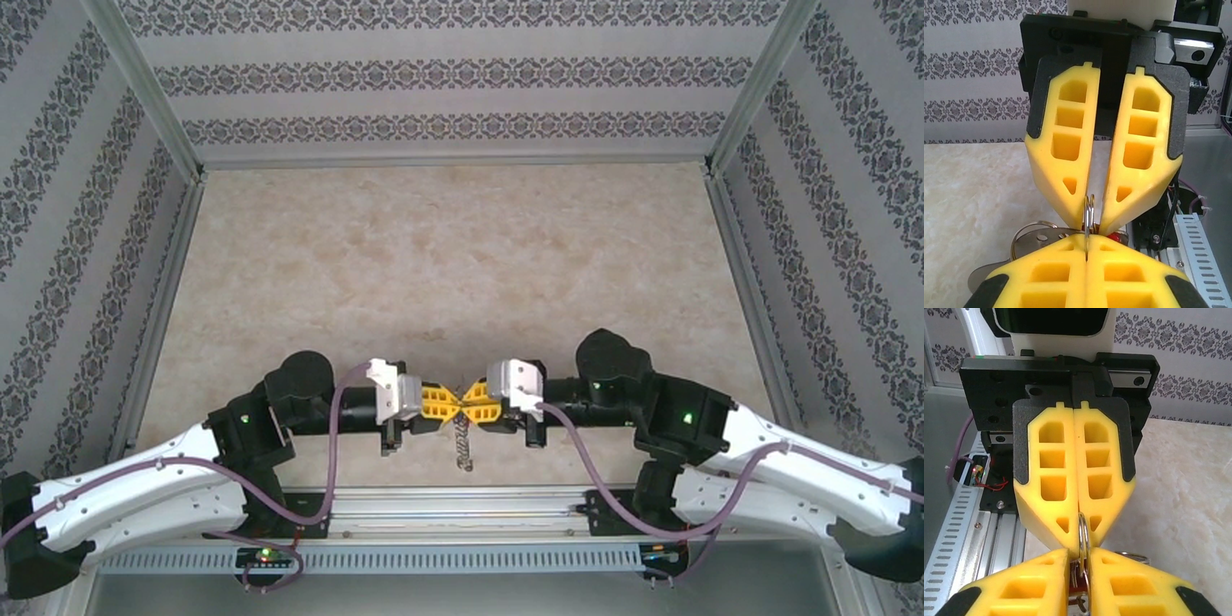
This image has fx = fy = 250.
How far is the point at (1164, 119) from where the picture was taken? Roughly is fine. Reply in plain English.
I'd say 0.10 m.
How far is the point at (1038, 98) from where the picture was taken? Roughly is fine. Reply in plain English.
I'd say 0.10 m.
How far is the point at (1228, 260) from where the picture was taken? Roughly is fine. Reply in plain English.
I'd say 0.37 m.
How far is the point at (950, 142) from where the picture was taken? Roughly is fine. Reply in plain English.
I'd say 0.84 m.
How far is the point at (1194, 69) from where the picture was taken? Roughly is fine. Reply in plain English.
I'd say 0.13 m.
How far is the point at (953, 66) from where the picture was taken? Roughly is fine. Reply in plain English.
I'd say 0.70 m.
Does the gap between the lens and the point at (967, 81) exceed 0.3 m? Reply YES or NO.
YES
